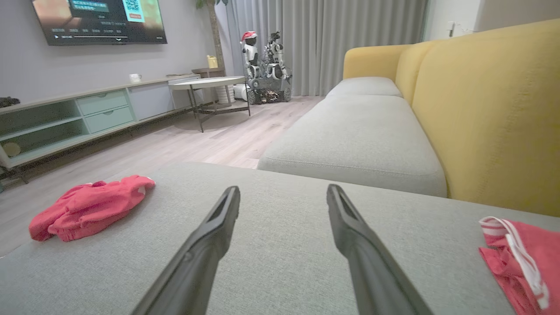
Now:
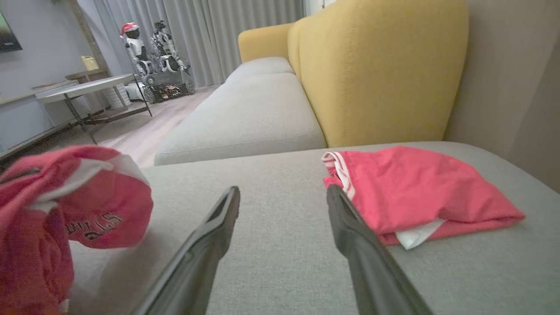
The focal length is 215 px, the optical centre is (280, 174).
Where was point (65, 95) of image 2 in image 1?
[190, 86]
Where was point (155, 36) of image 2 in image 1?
[269, 45]
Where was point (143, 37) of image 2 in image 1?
[258, 45]
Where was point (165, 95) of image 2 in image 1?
[264, 99]
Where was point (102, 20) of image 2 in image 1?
[229, 27]
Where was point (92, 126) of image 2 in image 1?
[202, 115]
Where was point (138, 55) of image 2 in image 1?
[250, 60]
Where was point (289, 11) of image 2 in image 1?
[405, 32]
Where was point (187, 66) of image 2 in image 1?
[289, 75]
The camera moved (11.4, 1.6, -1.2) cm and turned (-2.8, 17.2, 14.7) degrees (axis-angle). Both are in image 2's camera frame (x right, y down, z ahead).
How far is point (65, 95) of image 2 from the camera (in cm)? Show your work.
Same point in image 1: (190, 86)
Lens distortion: too large to triangulate
Depth ≈ 164.1 cm
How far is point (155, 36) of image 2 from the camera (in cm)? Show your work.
Same point in image 1: (269, 45)
Lens distortion: small
Without the rotation = (269, 45) rotated by (2.8, -17.2, -14.7) degrees = (161, 35)
Parallax in x = 161 - 155 = 6 px, too small to triangulate
Depth ≈ 294.3 cm
